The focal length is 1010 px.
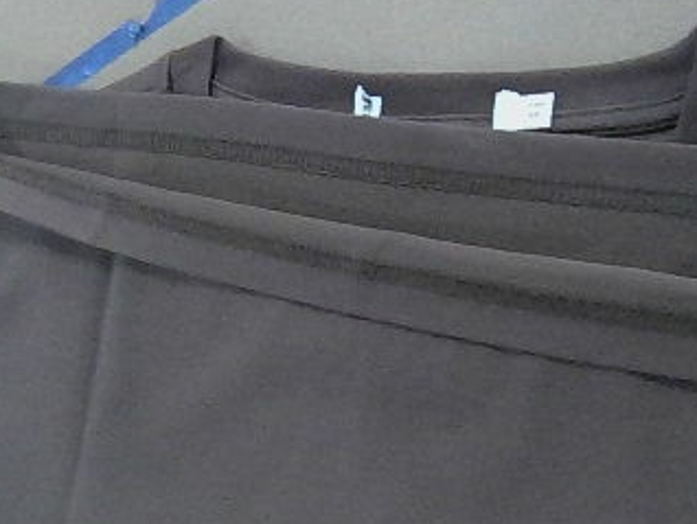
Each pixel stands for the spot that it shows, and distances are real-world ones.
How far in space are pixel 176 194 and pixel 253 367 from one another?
70 millimetres

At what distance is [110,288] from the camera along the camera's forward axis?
14.98 inches

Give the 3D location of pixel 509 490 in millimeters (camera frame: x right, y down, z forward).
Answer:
(52, 74, 324)

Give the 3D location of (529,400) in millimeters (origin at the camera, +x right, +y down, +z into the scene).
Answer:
(59, 45, 325)

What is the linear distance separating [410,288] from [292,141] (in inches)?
2.65

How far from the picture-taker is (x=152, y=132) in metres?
0.380

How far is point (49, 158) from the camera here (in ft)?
1.300

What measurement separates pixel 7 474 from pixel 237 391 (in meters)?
0.103

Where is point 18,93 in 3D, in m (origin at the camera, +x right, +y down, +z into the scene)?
(-0.128, -0.065, 0.403)

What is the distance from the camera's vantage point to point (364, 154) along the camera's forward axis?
0.349m

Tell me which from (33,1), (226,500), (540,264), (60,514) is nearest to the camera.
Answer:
(540,264)

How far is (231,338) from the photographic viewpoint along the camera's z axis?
1.189ft

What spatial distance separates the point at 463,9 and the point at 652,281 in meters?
0.111

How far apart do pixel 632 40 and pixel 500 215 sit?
6.8cm

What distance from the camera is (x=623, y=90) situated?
325 millimetres

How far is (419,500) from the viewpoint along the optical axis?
33.4cm

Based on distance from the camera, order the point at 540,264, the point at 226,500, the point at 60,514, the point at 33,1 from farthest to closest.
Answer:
the point at 33,1 → the point at 60,514 → the point at 226,500 → the point at 540,264

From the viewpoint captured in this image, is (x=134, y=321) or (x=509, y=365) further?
(x=134, y=321)

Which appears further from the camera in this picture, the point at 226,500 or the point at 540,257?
the point at 226,500

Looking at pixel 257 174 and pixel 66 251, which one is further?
pixel 66 251

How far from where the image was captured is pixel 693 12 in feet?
1.049

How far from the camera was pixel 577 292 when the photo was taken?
32.3cm

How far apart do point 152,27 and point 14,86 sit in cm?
6.2
